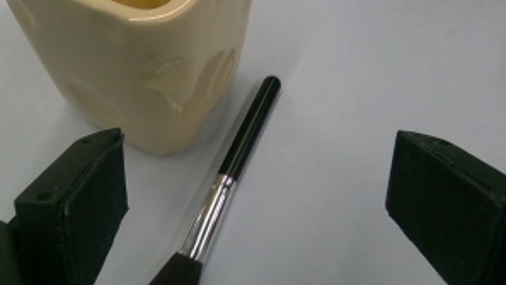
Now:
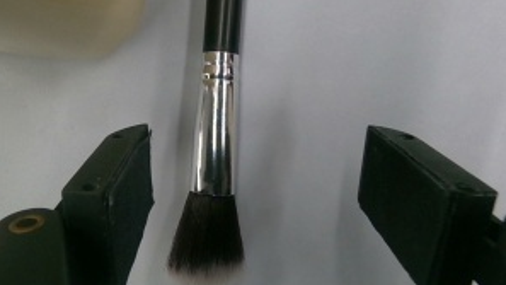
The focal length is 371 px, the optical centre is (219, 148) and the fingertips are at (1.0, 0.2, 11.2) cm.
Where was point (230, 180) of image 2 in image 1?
[205, 252]
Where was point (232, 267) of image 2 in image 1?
out of view
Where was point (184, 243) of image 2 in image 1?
[157, 281]
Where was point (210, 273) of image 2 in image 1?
out of view
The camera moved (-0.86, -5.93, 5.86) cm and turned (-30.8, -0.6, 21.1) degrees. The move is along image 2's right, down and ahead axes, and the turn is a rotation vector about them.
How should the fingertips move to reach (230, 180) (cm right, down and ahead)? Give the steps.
Same point in image 1: (205, 252)
Lens distortion: small
Without the rotation = (205, 252) rotated by (30.8, 0.6, -21.1) degrees = (210, 50)
Disparity in y = 50 - 180 = -130 px
Pixels from centre = 50 - 148 = -98 px
Depth = (focal length × move down - pixels from centre × move ahead) / disparity = (371 × (-5.93) - (-98) × 5.86) / (-130) = (-2200.03 - (-574.28)) / (-130) = -1625.75 / (-130) = 12.5 cm
Right of the camera = (x - centre x) × depth / focal length = (230 - 219) × 12.5 / 371 = 0.4 cm
Down from the camera = (y - centre y) × depth / focal length = (180 - 148) × 12.5 / 371 = 1.1 cm
Offset = (right, down, depth) - fingertips = (0.4, 1.1, 12.5) - (1.0, 0.2, 11.2) = (-0.6, 0.9, 1.3) cm
Would closing now pinch that exact spot? maybe
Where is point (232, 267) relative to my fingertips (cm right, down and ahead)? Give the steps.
Same point in image 1: out of view, so can't triangulate
Depth ≈ 12.3 cm
Right of the camera = (x - centre x) × depth / focal length = (232 - 219) × 12.3 / 371 = 0.4 cm
Down from the camera = (y - centre y) × depth / focal length = (267 - 148) × 12.3 / 371 = 3.9 cm
Offset = (right, down, depth) - fingertips = (0.4, 3.9, 12.3) - (1.0, 0.2, 11.2) = (-0.6, 3.7, 1.1) cm
Would closing now pinch that exact spot? no
